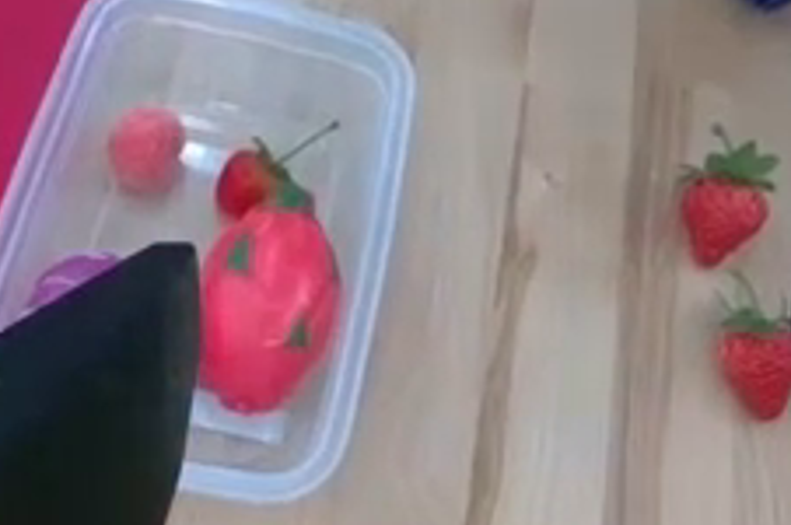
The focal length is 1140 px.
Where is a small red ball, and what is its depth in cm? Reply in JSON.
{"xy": [138, 148], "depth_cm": 40.7}
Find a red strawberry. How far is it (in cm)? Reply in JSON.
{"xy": [246, 183], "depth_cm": 40.0}
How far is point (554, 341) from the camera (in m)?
0.421
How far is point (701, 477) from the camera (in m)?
0.404
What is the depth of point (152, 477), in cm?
9.1
